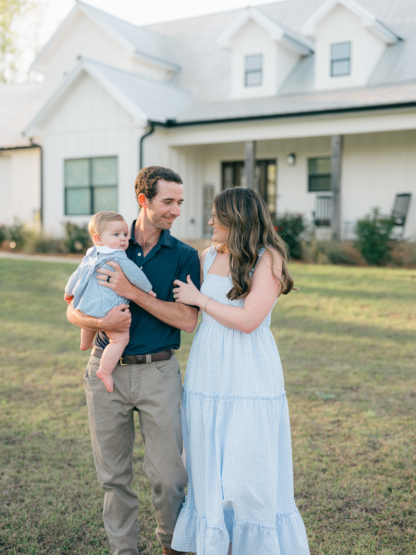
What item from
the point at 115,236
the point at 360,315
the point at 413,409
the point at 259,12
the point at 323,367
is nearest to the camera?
the point at 115,236

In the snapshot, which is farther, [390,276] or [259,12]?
[259,12]

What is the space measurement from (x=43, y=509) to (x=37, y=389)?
7.51 feet

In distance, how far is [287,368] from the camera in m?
6.23

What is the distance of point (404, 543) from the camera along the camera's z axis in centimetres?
308

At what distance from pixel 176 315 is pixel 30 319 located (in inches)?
255

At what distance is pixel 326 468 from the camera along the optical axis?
3975 millimetres

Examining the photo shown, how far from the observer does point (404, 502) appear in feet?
11.5

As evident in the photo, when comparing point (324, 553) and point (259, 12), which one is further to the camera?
point (259, 12)

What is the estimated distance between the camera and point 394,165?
14641 mm

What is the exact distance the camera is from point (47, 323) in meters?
8.34

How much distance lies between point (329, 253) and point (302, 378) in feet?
23.4

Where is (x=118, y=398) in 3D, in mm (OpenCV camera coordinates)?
(-457, 619, 2730)

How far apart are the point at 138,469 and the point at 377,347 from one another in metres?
4.00

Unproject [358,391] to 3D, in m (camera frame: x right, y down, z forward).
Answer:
(1.54, 1.17, 5.47)

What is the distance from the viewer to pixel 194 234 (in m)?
16.9

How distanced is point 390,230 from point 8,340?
29.7 ft

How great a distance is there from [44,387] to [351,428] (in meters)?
3.12

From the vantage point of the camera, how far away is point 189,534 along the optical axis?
2.71m

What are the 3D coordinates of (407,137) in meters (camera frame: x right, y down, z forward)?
(5.39, -3.78, 14.42)

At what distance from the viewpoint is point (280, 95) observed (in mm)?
15727

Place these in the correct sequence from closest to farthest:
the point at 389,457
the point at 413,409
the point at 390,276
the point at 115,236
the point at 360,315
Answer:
the point at 115,236
the point at 389,457
the point at 413,409
the point at 360,315
the point at 390,276

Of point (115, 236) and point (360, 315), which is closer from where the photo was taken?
point (115, 236)
